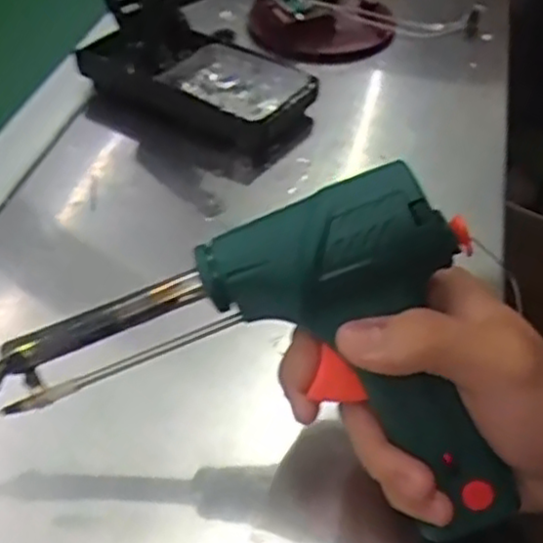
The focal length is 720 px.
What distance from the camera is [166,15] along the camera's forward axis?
0.508m

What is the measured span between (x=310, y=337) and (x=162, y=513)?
0.529 feet

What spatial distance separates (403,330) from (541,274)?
32.33 inches

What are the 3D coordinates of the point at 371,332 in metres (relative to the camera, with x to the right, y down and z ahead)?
(0.035, 0.021, 0.249)

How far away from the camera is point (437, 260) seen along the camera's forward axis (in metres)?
0.257

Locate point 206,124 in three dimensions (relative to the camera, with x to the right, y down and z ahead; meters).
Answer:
(-0.043, -0.099, 0.485)

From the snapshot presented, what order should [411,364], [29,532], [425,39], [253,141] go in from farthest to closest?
[425,39] → [253,141] → [29,532] → [411,364]

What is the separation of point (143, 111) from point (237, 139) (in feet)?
0.274

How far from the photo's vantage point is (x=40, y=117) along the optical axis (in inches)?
20.17

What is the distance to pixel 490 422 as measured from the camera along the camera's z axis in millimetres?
257

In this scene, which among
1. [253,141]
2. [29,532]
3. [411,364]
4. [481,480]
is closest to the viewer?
[411,364]

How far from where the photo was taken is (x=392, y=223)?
246mm

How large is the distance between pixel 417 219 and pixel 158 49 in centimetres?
34.1

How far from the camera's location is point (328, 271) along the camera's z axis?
0.819 ft

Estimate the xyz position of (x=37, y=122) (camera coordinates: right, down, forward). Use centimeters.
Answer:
(-16.4, -10.4, 51.0)

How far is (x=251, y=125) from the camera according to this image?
1.532 ft

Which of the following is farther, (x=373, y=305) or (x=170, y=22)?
(x=170, y=22)

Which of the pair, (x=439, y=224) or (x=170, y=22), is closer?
(x=439, y=224)

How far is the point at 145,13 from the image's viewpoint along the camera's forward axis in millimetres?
510

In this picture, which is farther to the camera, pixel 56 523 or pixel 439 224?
pixel 56 523

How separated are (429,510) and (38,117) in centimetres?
38.4

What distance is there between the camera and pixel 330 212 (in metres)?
0.251

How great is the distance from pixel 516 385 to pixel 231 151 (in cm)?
29.1
